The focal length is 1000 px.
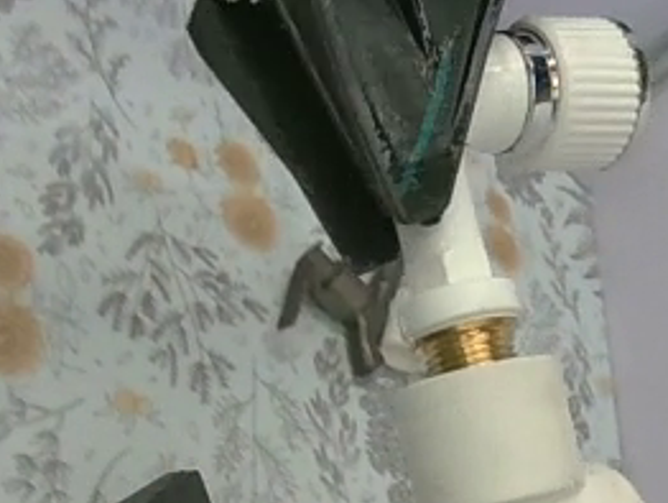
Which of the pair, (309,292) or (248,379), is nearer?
(248,379)

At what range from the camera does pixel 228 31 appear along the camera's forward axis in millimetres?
243

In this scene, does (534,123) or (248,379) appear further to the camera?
(248,379)

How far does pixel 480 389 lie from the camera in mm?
200

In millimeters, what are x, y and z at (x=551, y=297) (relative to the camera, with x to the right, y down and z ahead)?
(176, 36, 795)

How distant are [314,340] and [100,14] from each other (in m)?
0.228

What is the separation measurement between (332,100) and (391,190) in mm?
22

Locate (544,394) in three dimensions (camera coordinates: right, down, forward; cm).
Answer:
(4.4, 2.9, 20.3)

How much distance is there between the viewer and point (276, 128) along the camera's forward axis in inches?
9.37

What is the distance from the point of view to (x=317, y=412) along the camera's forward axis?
58.6 cm

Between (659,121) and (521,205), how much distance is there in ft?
0.511

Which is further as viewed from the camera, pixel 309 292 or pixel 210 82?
pixel 210 82

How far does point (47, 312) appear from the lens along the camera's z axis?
0.513m

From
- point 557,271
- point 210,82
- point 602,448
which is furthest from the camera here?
point 557,271

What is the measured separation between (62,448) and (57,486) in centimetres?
1.9

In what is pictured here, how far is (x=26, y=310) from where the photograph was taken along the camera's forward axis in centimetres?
50.8

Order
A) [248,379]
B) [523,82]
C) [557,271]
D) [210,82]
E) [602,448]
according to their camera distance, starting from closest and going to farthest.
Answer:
[523,82] < [248,379] < [210,82] < [602,448] < [557,271]

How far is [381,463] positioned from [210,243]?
0.163 meters

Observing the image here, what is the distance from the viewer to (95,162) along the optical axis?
577 mm

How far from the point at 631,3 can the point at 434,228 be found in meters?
0.693

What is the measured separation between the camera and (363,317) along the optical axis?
62.1cm

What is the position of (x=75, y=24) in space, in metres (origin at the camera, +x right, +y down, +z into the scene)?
(-0.144, -0.127, 0.618)

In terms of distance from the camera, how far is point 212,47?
251 millimetres
